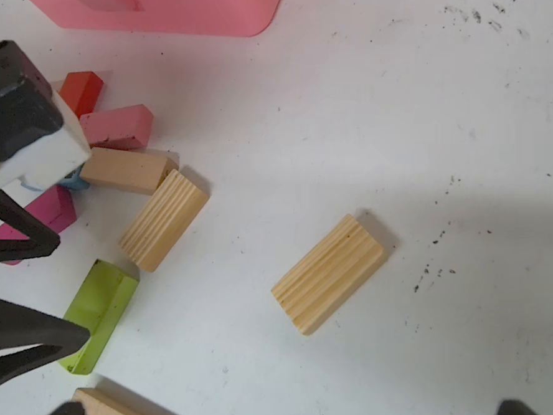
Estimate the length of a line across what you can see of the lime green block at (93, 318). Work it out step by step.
Real size ≈ 3.4 cm
Opposite edges: (69, 306), (114, 330)
Size in the image = √((114 − 69)² + (330 − 306)²) = 51 px
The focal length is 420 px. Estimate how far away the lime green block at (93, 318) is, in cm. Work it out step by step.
Depth = focal length × real size / size in the image = 420 × 3.4 / 51 = 28.0 cm
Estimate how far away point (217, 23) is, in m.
0.327
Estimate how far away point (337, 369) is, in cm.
21.9
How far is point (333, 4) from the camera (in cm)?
32.2
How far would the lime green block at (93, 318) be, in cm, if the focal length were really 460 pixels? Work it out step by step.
Depth = focal length × real size / size in the image = 460 × 3.4 / 51 = 30.7 cm
